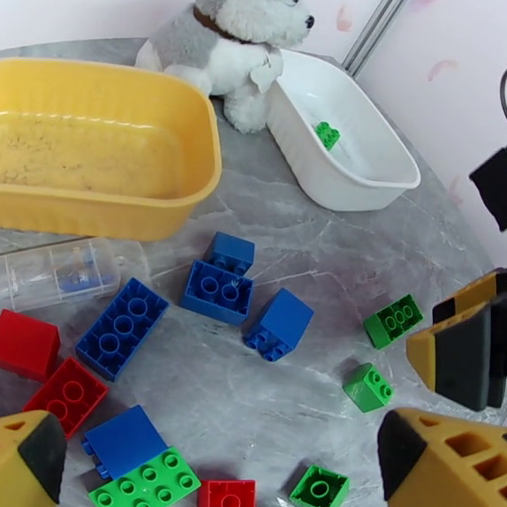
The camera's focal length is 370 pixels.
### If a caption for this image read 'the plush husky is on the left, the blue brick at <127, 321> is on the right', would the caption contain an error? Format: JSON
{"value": "yes"}

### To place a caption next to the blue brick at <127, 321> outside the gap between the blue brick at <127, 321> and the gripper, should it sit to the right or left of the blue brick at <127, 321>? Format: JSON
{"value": "left"}

